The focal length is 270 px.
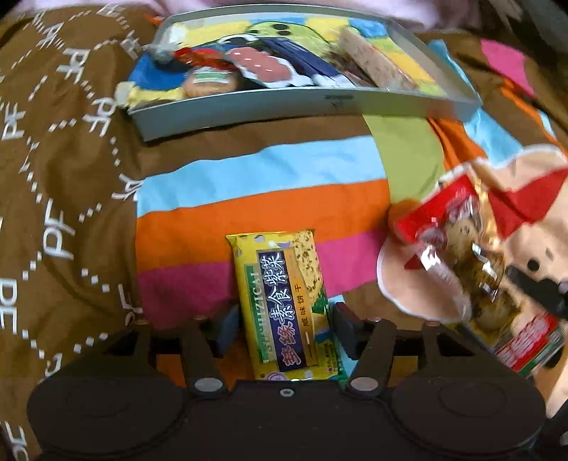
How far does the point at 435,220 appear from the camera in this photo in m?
0.147

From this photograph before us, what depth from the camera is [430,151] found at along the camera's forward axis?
0.711 feet

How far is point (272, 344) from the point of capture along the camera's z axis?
5.13 inches

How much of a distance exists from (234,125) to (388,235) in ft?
0.514

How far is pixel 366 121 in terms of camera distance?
0.705 feet

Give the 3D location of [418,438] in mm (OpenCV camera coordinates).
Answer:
(28, 41, 40)

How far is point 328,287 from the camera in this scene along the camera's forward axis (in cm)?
17.3

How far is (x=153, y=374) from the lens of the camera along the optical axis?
0.060m

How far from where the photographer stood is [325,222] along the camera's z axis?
0.187 metres

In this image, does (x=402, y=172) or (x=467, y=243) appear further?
(x=402, y=172)

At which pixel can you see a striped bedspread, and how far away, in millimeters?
(266, 170), 191 millimeters

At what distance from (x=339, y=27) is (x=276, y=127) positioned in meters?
0.267

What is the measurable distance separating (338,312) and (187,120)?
0.179 m

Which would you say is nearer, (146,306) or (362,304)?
(146,306)

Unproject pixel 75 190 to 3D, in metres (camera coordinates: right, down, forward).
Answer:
(-0.142, -0.036, 0.134)

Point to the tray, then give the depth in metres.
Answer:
(284, 103), 0.191 metres

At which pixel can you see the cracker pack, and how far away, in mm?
[288,312], 137 mm

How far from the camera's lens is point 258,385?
0.206 ft

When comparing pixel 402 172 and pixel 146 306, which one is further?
pixel 402 172

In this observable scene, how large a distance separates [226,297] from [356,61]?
26.5 cm
